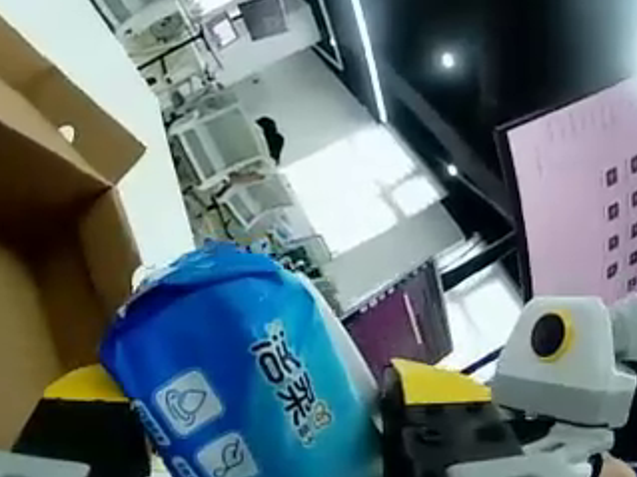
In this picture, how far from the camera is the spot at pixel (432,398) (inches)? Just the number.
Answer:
3.5
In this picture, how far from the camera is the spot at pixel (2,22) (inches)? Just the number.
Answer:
9.0
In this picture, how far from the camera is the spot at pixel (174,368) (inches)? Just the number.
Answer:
3.3
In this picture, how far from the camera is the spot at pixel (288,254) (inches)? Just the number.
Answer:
182.3
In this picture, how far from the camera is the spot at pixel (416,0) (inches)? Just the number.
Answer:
131.7
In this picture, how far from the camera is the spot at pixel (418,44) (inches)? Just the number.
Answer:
150.0
